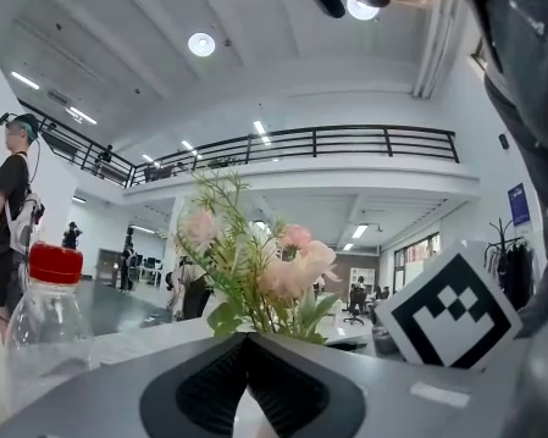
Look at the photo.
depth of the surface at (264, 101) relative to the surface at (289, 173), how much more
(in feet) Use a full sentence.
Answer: Seen from the camera, the surface at (264, 101) lies further off than the surface at (289, 173) by about 3 feet.
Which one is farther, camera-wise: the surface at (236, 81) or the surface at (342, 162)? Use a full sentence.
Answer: Comparing the surface at (236, 81) with the surface at (342, 162), the object at greater depth is the surface at (236, 81).
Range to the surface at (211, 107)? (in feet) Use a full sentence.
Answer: The surface at (211, 107) lies at roughly 15 feet from the camera.
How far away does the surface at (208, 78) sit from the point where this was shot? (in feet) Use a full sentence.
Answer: The depth at the surface at (208, 78) is 14 feet.
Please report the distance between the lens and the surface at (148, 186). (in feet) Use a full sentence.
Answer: The camera's distance to the surface at (148, 186) comes out to 13 feet.
